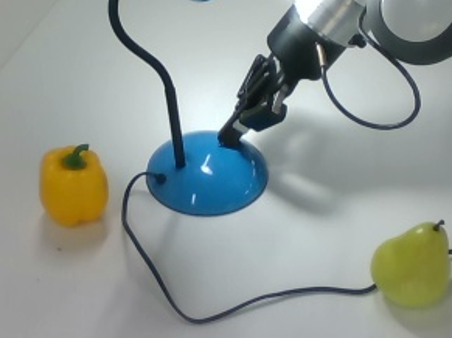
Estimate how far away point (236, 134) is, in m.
1.056
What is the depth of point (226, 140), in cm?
106.1
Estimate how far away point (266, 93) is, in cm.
101.1
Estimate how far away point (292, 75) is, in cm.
99.2
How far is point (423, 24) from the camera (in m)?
0.824
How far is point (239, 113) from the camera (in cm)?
104.3
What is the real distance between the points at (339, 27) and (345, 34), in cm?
1.2
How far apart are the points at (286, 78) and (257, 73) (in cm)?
5.9
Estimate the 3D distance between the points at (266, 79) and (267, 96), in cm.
1.9
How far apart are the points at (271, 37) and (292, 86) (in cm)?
5.6
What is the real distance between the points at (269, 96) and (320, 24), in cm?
10.3
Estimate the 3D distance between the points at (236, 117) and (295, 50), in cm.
11.1
